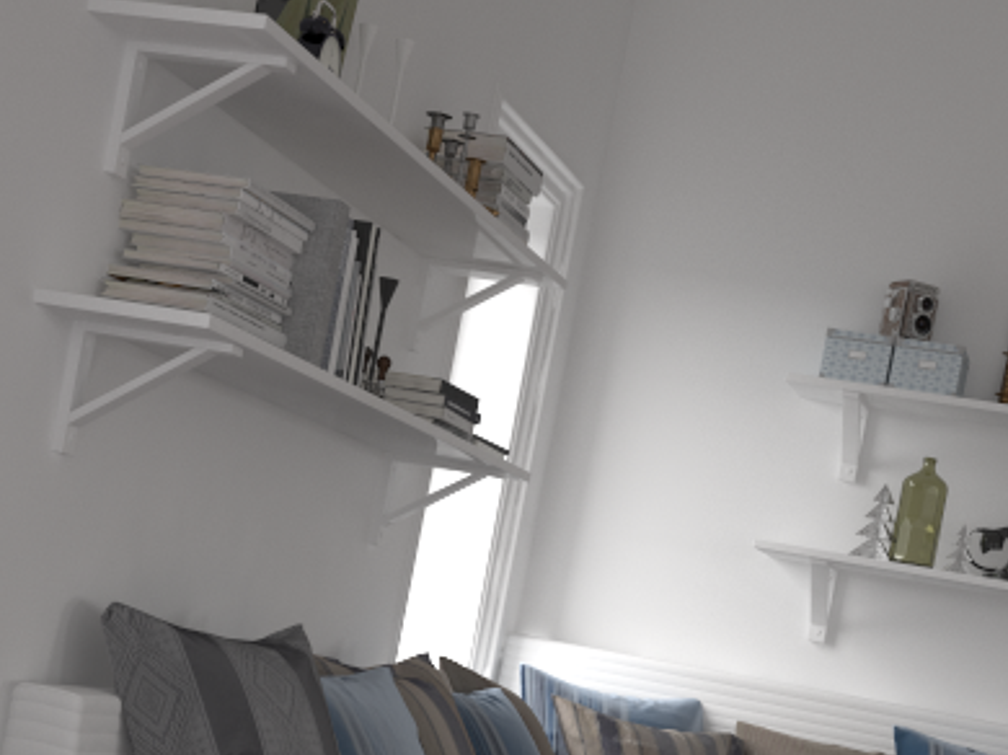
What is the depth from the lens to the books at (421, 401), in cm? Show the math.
Edges: (386, 383), (481, 420)
Actual size across the view ≈ 19.7 cm
Apparent size = √((481 - 386)² + (420 - 383)²) = 102 px
Focal length ≈ 2290 px
Depth = focal length · actual size / apparent size = 2290 · 19.7 / 102 = 442.3 cm
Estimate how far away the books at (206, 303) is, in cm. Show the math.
Edges: (108, 281), (283, 318)
Actual size across the view ≈ 27.4 cm
Apparent size = √((283 - 108)² + (318 - 281)²) = 179 px
Depth = focal length · actual size / apparent size = 2290 · 27.4 / 179 = 350.5 cm
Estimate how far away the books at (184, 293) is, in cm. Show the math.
Edges: (104, 280), (285, 308)
Actual size across the view ≈ 27.9 cm
Apparent size = √((285 - 104)² + (308 - 280)²) = 183 px
Depth = focal length · actual size / apparent size = 2290 · 27.9 / 183 = 349.1 cm
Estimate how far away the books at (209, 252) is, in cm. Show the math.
Edges: (119, 225), (294, 257)
Actual size across the view ≈ 27.1 cm
Apparent size = √((294 - 119)² + (257 - 225)²) = 178 px
Depth = focal length · actual size / apparent size = 2290 · 27.1 / 178 = 348.6 cm
